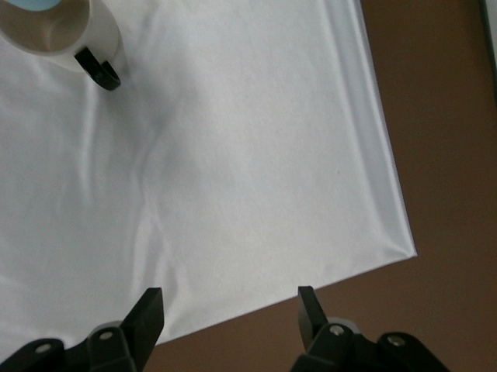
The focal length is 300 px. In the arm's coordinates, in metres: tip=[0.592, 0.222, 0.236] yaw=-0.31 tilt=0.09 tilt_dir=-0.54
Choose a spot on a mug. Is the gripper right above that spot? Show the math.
Mug: pixel (83, 46)
Going straight down, the gripper lands at: (224, 208)
Error right in the picture ≈ -0.129 m
Error up in the picture ≈ 0.177 m
Picture right, in the arm's axes = (cos(yaw), sin(yaw)) = (cos(-0.31), sin(-0.31)) = (0.952, -0.305)
Picture up, in the arm's axes = (-sin(yaw), cos(yaw)) = (0.305, 0.952)
Move = error right × picture right + error up × picture up = -0.129 × (0.952, -0.305) + 0.177 × (0.305, 0.952) = (-0.069, 0.208) m
Target = tip + move = (0.592, 0.222) + (-0.069, 0.208) = (0.523, 0.430) m
Length of the move = √((-0.069)² + 0.208²) = 0.219 m
Lined up (within 0.02 m)? 0.219 ≥ 0.02, so no
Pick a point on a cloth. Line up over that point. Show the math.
Cloth: pixel (227, 181)
Going straight down, the gripper lands at: (224, 208)
Error right in the picture ≈ 0.005 m
Error up in the picture ≈ 0.035 m
Picture right, in the arm's axes = (cos(yaw), sin(yaw)) = (cos(-0.31), sin(-0.31)) = (0.952, -0.305)
Picture up, in the arm's axes = (-sin(yaw), cos(yaw)) = (0.305, 0.952)
Move = error right × picture right + error up × picture up = 0.005 × (0.952, -0.305) + 0.035 × (0.305, 0.952) = (0.015, 0.032) m
Target = tip + move = (0.592, 0.222) + (0.015, 0.032) = (0.607, 0.254) m
Length of the move = √(0.015² + 0.032²) = 0.035 m
Already lined up (within 0.02 m)? 0.035 ≥ 0.02, so no
